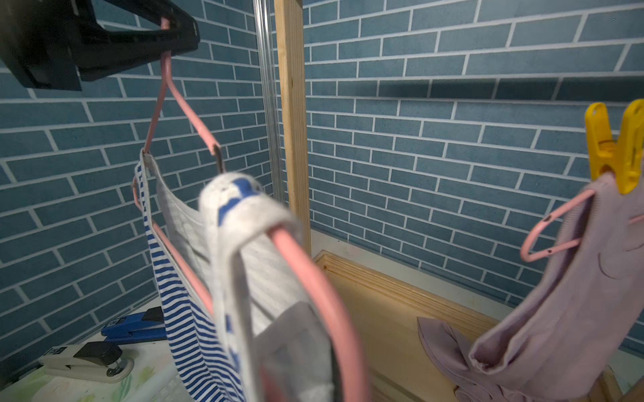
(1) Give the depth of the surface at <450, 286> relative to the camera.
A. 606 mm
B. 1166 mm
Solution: A
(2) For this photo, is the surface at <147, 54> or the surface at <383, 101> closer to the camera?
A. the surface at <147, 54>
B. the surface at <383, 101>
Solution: A
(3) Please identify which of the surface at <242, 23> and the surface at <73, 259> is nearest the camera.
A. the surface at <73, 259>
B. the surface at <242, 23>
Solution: A
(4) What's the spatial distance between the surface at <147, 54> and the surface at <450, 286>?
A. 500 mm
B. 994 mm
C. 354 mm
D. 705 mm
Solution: D
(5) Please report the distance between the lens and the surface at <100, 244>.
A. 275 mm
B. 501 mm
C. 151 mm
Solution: B
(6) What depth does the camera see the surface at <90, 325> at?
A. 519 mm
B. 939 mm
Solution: A
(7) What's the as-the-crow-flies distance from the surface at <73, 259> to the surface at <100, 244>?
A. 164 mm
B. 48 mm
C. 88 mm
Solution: B
